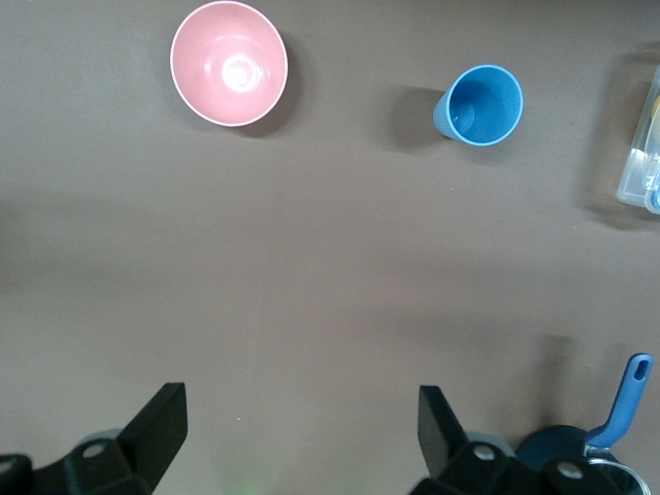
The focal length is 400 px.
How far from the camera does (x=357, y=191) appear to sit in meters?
0.55

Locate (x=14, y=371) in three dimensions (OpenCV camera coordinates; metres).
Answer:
(-0.484, 0.187, 0.602)

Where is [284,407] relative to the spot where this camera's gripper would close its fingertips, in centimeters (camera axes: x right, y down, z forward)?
(-6.5, 18.9, 46.0)

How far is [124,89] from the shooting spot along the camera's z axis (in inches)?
20.26

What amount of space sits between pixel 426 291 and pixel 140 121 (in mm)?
458

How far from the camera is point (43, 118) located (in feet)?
1.71

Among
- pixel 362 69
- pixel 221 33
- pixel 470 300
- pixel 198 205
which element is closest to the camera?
pixel 221 33

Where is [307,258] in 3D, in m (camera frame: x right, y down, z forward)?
(-0.035, 0.013, 0.569)

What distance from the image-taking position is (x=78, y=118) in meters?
0.52

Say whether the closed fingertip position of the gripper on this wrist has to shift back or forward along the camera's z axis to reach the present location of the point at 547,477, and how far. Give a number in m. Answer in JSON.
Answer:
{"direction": "back", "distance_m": 0.068}

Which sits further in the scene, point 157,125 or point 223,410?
point 223,410

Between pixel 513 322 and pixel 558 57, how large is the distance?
1.215 ft

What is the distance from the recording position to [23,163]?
533 millimetres

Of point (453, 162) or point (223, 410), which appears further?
point (223, 410)

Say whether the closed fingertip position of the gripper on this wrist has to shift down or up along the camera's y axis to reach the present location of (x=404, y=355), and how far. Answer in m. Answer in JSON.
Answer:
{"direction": "down", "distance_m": 0.102}

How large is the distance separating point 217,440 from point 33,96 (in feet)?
1.84

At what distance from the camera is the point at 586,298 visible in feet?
1.94

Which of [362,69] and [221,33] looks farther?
[362,69]

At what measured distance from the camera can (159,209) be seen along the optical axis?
55.1 centimetres

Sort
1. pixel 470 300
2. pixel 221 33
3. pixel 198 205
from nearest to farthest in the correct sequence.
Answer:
pixel 221 33 → pixel 198 205 → pixel 470 300

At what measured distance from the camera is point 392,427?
63.5 centimetres

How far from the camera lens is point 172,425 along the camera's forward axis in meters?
0.14

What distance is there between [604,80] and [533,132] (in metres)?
0.11

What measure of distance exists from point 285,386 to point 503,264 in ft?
1.23

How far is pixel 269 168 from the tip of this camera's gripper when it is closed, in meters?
0.42

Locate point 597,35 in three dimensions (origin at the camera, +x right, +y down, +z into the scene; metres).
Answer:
(0.341, -0.275, 0.509)

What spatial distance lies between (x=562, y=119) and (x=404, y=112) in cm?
21.4
